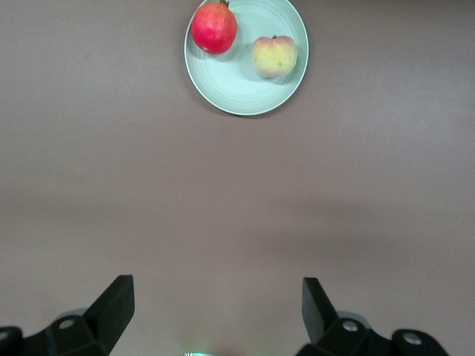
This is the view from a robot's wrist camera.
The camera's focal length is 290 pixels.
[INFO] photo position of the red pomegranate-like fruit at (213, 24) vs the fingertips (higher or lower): Higher.
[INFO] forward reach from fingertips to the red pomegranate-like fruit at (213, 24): 33.4 cm.
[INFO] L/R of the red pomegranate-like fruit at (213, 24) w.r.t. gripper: Left.
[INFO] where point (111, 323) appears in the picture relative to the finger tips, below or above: Below.
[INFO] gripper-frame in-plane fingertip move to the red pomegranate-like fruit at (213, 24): Left 2.8 cm, up 27.5 cm.
